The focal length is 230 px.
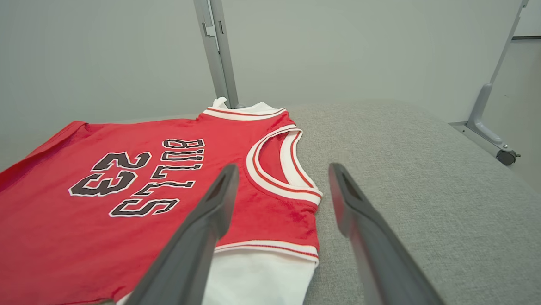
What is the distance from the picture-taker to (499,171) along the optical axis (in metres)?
0.265

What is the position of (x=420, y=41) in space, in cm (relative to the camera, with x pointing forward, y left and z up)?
(70.5, -48.0, 35.7)

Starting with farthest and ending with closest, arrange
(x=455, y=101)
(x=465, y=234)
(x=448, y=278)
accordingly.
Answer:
1. (x=455, y=101)
2. (x=465, y=234)
3. (x=448, y=278)

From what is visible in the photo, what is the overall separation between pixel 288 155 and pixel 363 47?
1.956 ft

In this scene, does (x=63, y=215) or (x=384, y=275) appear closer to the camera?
(x=384, y=275)

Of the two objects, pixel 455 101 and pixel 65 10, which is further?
pixel 455 101

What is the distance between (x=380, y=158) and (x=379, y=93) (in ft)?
1.992

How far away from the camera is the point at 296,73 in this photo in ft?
2.439

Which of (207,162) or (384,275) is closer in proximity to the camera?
(384,275)

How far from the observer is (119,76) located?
27.51 inches

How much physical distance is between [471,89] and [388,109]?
685mm

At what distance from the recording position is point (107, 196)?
0.259 meters

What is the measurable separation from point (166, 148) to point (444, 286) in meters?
0.346

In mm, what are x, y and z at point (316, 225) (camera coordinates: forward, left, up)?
(213, -44, -69)

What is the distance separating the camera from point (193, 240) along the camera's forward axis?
6.8 cm

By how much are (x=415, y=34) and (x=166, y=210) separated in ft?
2.778

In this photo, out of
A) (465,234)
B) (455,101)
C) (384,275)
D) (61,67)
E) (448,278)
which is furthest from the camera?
(455,101)

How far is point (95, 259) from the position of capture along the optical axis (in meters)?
0.197

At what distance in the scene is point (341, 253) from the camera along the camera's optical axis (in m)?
0.192

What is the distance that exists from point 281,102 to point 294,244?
0.662 metres

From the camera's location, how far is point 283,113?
0.385m

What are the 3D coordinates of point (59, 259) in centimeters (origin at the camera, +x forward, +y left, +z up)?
(20.2, 19.2, -9.7)

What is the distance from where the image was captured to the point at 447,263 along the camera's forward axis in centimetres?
17.9
